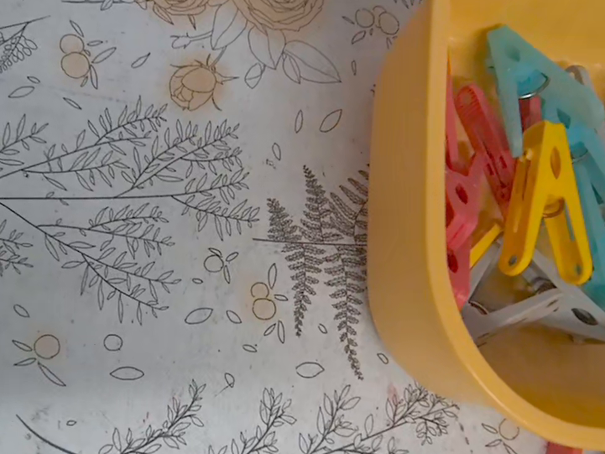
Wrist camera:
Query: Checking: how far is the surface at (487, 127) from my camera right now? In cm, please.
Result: 24.1 centimeters.
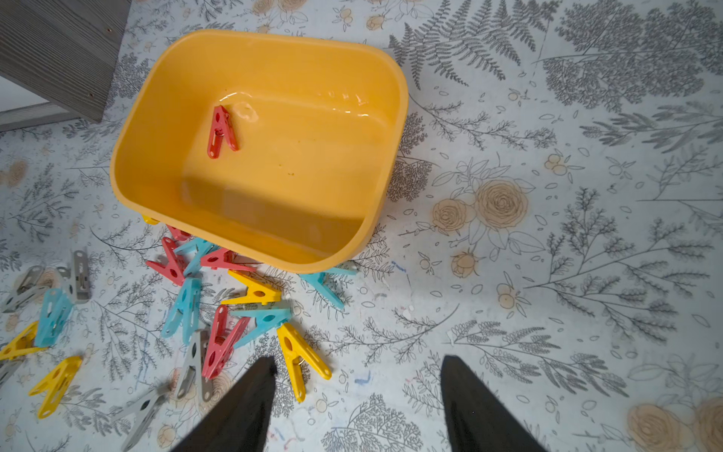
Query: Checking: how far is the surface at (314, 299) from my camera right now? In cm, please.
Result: 22.5 centimeters.
